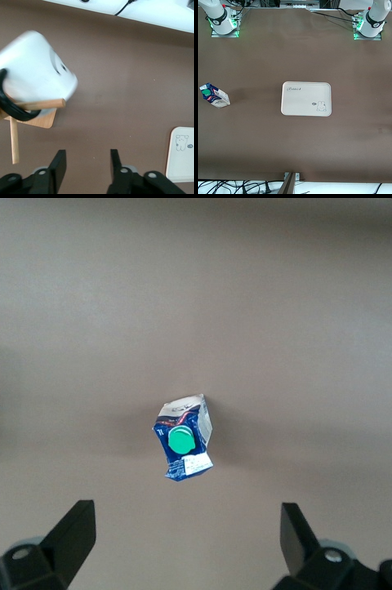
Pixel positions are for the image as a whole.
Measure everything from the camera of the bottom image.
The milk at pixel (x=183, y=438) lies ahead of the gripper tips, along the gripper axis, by 8.8 inches.
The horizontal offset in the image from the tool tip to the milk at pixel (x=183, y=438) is 0.8 inches to the left.
